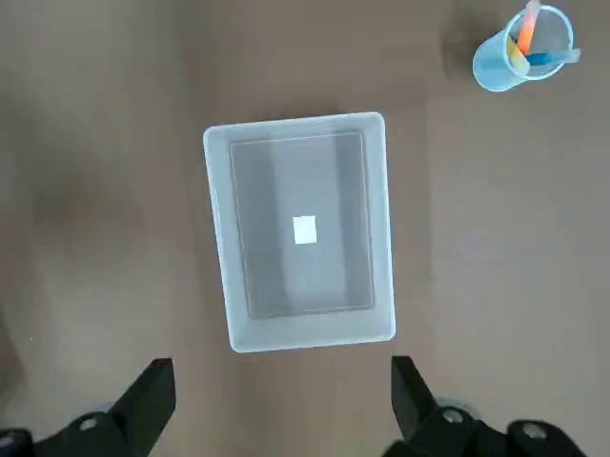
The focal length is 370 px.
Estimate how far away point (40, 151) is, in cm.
59.0
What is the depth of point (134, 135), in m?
0.585
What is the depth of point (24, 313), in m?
0.635
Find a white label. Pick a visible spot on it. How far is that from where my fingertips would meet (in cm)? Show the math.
Where the fingertips would meet: at (286, 359), depth ≈ 15.6 cm
White label: at (303, 224), depth ≈ 60.7 cm
Forward = object depth − fingertip depth = 60.7 − 15.6 = 45.1 cm
Right of the fingertips ≈ 0.4 cm
Down from the fingertips ≈ -6.4 cm
Straight-line distance = √(forward² + right² + down²) = √(45.1² + 0.4² + (-6.4)²) = 45.6 cm
